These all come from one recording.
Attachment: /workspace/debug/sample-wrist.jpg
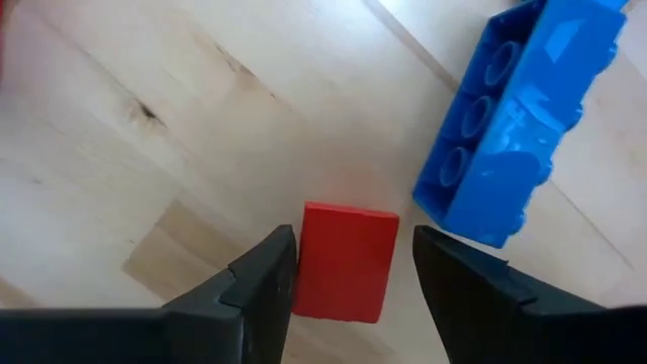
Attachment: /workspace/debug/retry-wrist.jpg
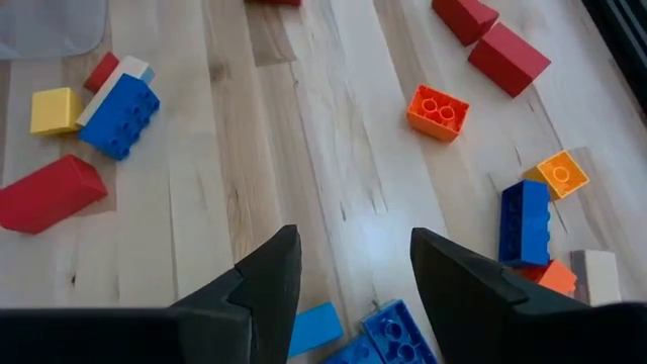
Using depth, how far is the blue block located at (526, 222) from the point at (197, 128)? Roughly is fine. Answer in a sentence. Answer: Measured in 3D, the distance from the blue block located at (526, 222) to the point at (197, 128) is 11 inches.
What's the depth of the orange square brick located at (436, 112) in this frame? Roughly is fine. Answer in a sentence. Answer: The estimated depth of the orange square brick located at (436, 112) from the camera is 11 inches.
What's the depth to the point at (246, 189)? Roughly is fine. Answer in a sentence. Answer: Along the camera's viewing axis, the point at (246, 189) is 11 inches out.
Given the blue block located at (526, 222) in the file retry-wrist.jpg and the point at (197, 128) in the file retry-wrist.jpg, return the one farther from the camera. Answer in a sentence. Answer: As for the blue block located at (526, 222) in the file retry-wrist.jpg and the point at (197, 128) in the file retry-wrist.jpg, the farther away is the point at (197, 128) in the file retry-wrist.jpg.
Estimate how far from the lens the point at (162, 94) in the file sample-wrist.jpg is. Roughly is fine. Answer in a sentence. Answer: The distance from the camera to the point at (162, 94) in the file sample-wrist.jpg comes out to 4 inches.
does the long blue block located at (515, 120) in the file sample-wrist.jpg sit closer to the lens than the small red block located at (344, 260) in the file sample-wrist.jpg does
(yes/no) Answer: yes
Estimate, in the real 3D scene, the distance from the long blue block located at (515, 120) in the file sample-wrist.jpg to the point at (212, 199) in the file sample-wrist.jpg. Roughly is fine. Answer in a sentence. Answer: The vector from the long blue block located at (515, 120) in the file sample-wrist.jpg to the point at (212, 199) in the file sample-wrist.jpg has a length of 4 inches.
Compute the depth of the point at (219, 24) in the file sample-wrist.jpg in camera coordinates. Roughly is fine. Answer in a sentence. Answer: Measured from the camera, the point at (219, 24) in the file sample-wrist.jpg is 4 inches away.
